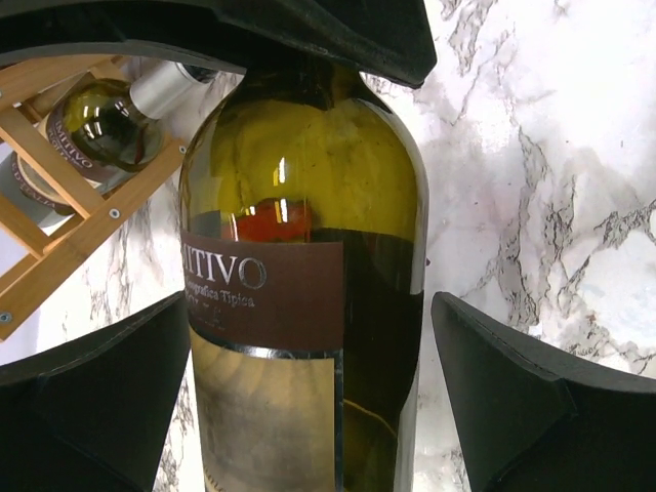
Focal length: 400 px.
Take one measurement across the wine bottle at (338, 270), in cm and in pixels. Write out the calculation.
Physical span ≈ 6.7 cm
Edge pixels: (183, 270), (423, 270)
Span in pixels = 423 - 183 = 240 px
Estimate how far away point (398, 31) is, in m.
0.107
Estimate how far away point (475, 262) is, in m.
0.243
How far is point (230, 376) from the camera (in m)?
0.104
